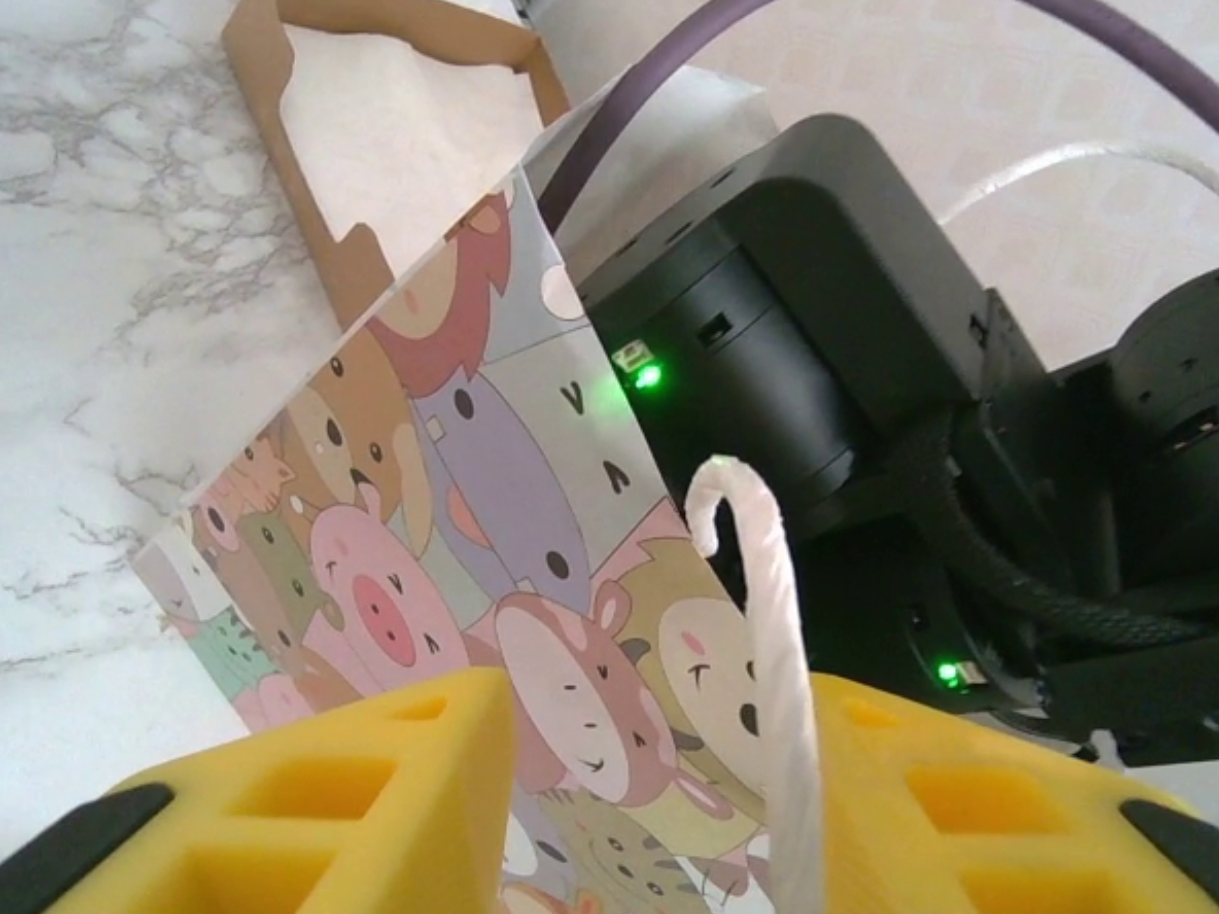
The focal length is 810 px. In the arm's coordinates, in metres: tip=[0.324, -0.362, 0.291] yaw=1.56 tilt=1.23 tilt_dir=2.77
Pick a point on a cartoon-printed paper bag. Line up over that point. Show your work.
Cartoon-printed paper bag: at (449, 505)
Going straight down, the gripper lands at: (69, 862)
Error right in the image ≈ 0.005 m
Error up in the image ≈ 0.057 m
Image right, in the arm's axes = (cos(yaw), sin(yaw)) = (cos(1.56), sin(1.56)) = (0.011, 1.000)
Image up, in the arm's axes = (-sin(yaw), cos(yaw)) = (-1.000, 0.011)
Move = error right * image right + error up * image up = 0.005 * (0.011, 1.000) + 0.057 * (-1.000, 0.011) = (-0.057, 0.006) m
New position = tip + move = (0.324, -0.362) + (-0.057, 0.006) = (0.267, -0.356) m
Distance to move = sqrt((-0.057)^2 + 0.006^2) = 0.057 m
Lined up to begin with (within 0.02 m)? 0.057 >= 0.02, so no
